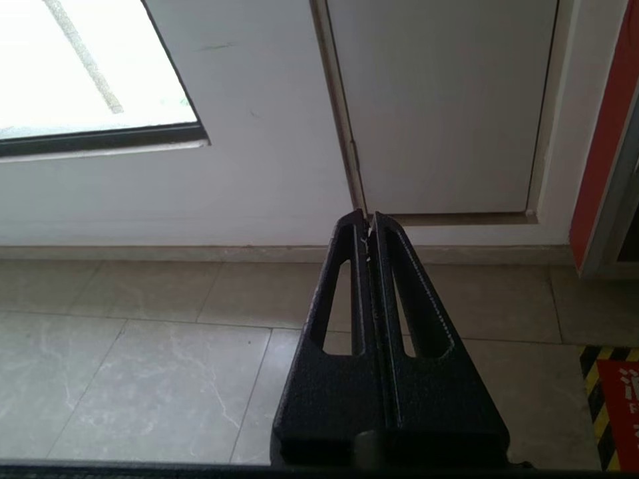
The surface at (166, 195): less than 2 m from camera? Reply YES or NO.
YES
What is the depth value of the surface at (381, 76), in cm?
110 cm
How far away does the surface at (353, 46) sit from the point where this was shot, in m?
1.06 m
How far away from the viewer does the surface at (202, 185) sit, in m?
1.45 m
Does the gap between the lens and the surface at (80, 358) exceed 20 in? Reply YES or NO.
YES
